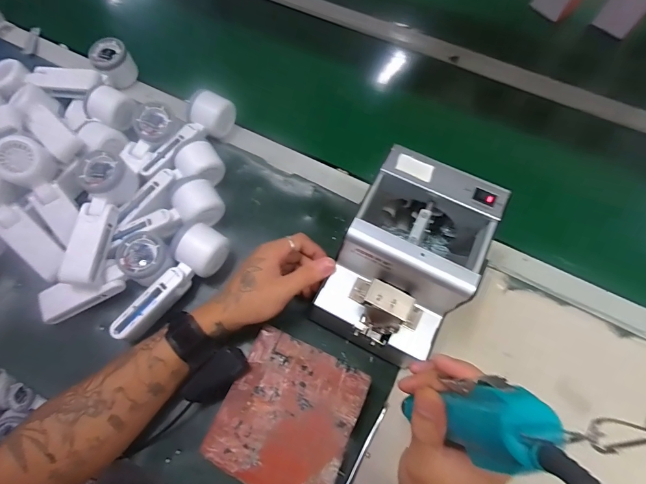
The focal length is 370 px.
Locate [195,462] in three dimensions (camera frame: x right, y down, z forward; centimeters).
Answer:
(-13.7, 23.4, 37.6)

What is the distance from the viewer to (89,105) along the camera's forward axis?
48.7 cm

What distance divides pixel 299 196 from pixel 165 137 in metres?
0.204

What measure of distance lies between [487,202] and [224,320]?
287 mm

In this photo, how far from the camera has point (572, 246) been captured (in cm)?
50.8

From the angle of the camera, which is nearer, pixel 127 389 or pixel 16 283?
pixel 127 389

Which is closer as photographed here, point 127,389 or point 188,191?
point 127,389

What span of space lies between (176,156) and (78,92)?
201 millimetres

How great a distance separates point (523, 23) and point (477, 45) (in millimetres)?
92

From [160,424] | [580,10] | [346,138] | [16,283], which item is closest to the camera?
[160,424]

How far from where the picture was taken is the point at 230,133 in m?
0.549

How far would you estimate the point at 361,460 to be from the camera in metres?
0.392

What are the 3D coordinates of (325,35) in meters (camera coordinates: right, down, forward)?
(0.003, -0.660, 1.172)

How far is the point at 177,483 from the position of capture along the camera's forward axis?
36.7cm

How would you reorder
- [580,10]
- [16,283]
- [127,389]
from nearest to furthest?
1. [127,389]
2. [16,283]
3. [580,10]

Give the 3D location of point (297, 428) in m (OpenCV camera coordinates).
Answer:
(-0.028, 0.188, 0.367)

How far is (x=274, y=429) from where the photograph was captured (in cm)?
36.4

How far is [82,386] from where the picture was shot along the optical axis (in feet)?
1.104

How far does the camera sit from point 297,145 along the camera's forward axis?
1.318 m

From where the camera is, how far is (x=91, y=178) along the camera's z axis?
0.416 metres

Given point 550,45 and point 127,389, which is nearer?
point 127,389

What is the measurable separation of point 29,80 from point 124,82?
0.421 ft
